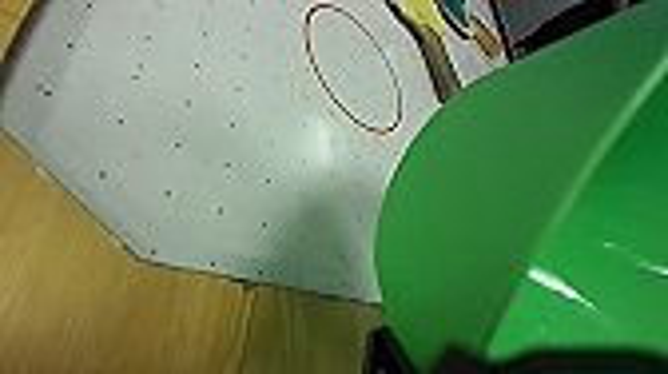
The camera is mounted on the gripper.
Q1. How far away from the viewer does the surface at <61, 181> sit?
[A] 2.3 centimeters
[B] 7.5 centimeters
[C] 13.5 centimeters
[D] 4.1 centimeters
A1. C

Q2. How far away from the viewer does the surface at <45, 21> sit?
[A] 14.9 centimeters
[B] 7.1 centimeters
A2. A

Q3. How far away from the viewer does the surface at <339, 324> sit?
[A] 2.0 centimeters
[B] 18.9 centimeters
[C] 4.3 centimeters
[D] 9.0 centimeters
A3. B

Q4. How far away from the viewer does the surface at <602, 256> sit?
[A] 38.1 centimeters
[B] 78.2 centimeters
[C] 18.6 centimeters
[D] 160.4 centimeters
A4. C

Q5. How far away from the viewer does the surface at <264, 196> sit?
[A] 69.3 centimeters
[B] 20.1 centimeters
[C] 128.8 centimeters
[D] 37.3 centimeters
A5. B

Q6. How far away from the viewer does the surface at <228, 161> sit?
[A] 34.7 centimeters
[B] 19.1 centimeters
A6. B

